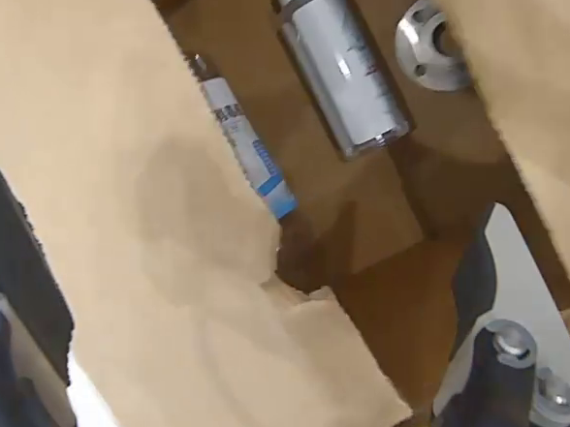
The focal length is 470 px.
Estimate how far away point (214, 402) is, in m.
0.174
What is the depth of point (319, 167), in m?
0.301
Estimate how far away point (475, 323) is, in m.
0.087
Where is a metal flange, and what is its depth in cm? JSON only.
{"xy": [426, 46], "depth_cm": 25.2}
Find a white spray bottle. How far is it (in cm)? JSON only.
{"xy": [338, 63], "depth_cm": 25.9}
